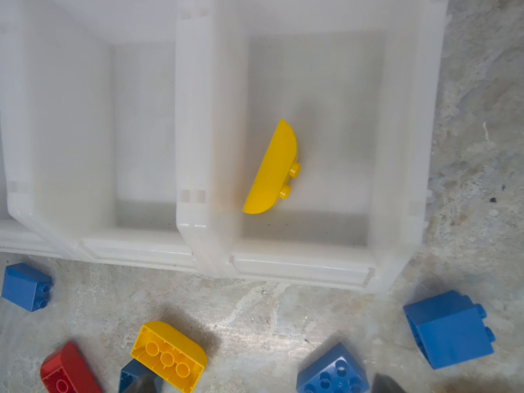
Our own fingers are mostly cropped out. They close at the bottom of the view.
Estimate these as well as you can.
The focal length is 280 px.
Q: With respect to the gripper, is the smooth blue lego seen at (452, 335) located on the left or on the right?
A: Confirmed: right.
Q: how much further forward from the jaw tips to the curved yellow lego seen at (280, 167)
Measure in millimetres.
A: 123 millimetres in the pointing direction.
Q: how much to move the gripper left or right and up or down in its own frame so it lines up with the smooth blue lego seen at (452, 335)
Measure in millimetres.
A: The sideways and vertical offset from the gripper's axis to the smooth blue lego seen at (452, 335) is 121 millimetres to the right and 50 millimetres down.
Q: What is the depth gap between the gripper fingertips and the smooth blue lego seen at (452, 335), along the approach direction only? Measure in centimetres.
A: 7.4 centimetres from the fingertips.
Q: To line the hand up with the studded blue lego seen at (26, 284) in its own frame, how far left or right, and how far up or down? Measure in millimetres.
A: Move 237 millimetres to the left and 71 millimetres down.
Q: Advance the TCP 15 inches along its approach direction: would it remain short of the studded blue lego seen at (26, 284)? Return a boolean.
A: False
